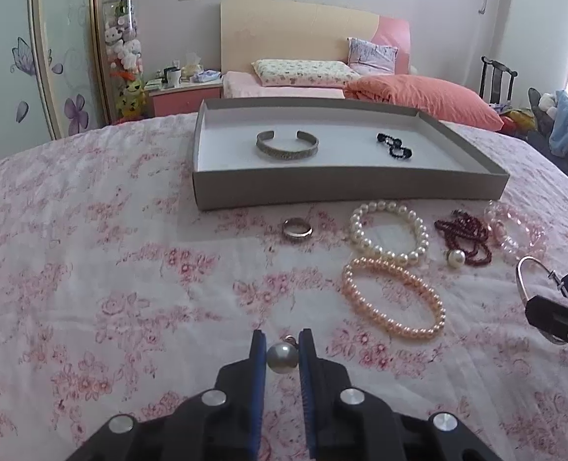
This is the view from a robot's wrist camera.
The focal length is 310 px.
For this photo, is pixel (427, 38) or pixel (226, 409) closer to the camera? pixel (226, 409)
Less than 200 inches from the camera: is that where pixel (350, 65) is? yes
How much more depth does pixel (344, 130) have than pixel (411, 310) in inches? Roughly is fine. 8 inches
distance from camera to pixel (249, 198) in inches? Roughly is fine. 9 inches
In this photo, does pixel (481, 267) lie less than 20 inches from the point the shot was taken from? yes
